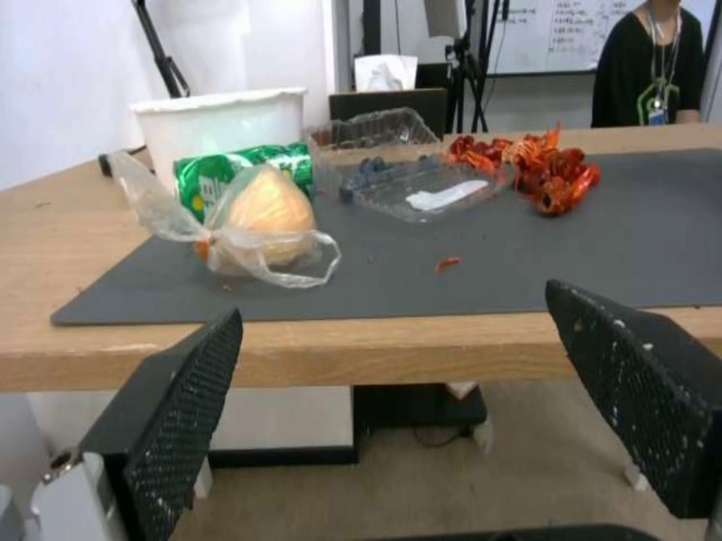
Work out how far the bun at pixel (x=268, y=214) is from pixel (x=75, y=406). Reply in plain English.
Straight line: 115.4 cm.
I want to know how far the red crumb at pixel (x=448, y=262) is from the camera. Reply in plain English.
Approximately 30.0 cm.
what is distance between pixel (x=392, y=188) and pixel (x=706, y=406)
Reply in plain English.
Roughly 39.5 cm in a straight line.
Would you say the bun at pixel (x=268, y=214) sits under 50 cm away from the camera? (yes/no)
yes
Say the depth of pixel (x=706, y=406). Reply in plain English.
Somewhere near 6.6 cm.
